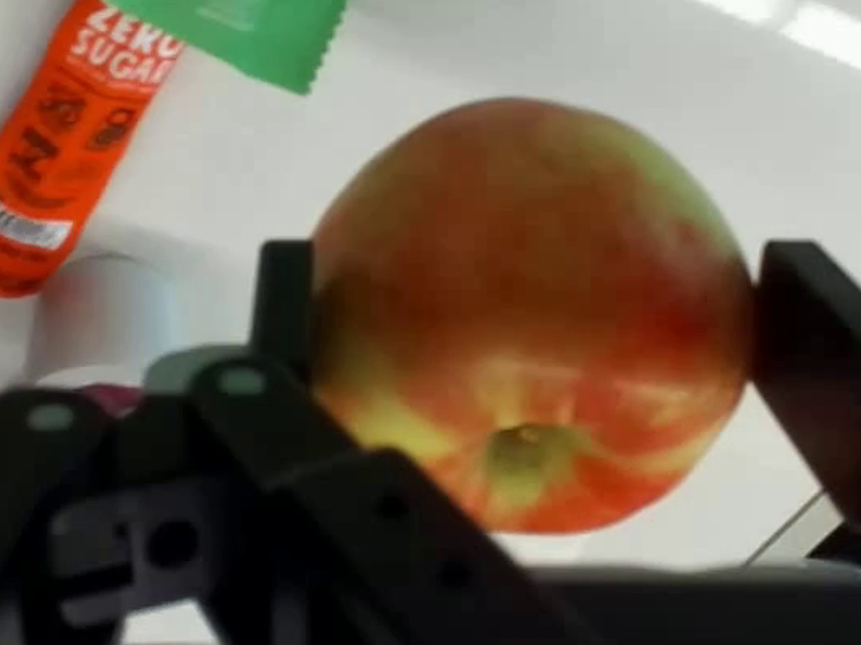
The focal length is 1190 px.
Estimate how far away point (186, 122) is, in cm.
27.2
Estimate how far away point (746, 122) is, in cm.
29.3
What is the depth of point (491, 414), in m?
0.149
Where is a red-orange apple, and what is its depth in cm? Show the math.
Position in the image: (531, 299)
Edge pixels: (350, 181), (716, 437)
Size in the image = sqrt((716 - 350)^2 + (437 - 181)^2) = 447 px
Physical size ≈ 5.9 cm
Distance = focal length * physical size / size in the image = 1190 * 5.9 / 447 = 15.7 cm
